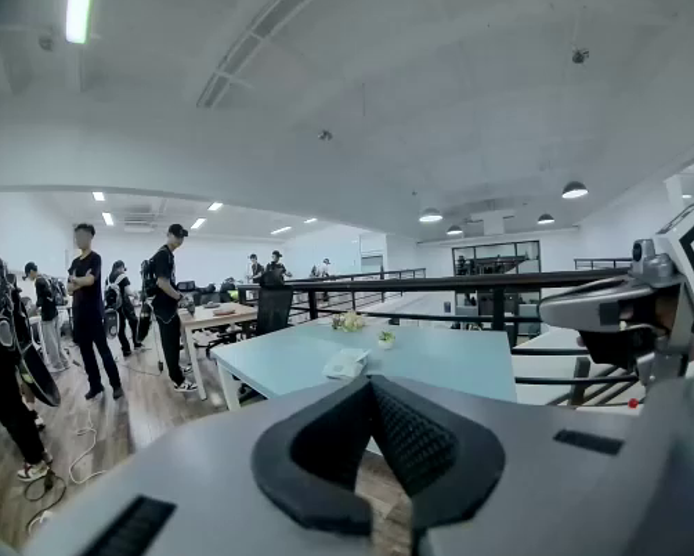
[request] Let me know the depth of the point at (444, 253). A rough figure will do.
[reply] 607 cm
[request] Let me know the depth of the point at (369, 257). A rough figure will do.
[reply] 556 cm
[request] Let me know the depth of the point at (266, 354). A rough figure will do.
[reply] 87 cm
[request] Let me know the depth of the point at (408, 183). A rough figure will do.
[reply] 473 cm
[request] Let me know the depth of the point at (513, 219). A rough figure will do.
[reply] 489 cm
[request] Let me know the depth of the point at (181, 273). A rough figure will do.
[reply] 476 cm
